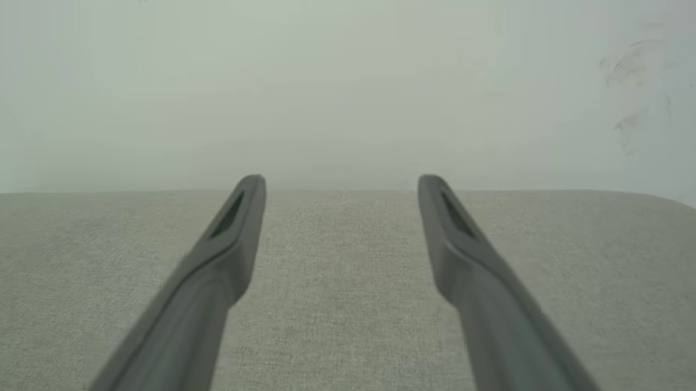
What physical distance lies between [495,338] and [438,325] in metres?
0.231

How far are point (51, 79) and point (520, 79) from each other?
0.794 m

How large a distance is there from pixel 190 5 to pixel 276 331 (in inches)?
20.37

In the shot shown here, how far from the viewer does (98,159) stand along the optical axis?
716 millimetres

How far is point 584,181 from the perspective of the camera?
64.8 cm

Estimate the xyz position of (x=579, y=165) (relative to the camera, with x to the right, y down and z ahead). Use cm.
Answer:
(37.9, -5.0, 63.5)

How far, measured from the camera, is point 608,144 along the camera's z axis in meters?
0.614

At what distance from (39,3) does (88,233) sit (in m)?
0.453

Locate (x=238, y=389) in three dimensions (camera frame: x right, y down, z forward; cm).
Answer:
(-6.9, 12.2, 24.9)

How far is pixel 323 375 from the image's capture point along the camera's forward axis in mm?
255

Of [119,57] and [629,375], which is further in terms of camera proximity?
[119,57]

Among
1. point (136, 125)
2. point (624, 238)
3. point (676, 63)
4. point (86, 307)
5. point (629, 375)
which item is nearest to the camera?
point (629, 375)

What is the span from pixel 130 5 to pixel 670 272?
756mm

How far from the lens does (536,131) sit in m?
0.614

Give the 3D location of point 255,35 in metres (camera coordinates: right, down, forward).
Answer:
(-0.143, -0.250, 0.578)

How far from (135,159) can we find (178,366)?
29.47 inches

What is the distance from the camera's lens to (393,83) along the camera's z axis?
1.958ft

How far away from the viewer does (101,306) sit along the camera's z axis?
314 mm

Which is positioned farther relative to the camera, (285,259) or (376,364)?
(285,259)

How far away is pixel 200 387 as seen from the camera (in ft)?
0.225

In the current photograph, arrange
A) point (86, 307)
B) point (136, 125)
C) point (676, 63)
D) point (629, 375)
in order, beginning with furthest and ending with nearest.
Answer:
1. point (136, 125)
2. point (676, 63)
3. point (86, 307)
4. point (629, 375)

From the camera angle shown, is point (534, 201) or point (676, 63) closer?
point (534, 201)

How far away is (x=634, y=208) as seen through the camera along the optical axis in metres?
0.429
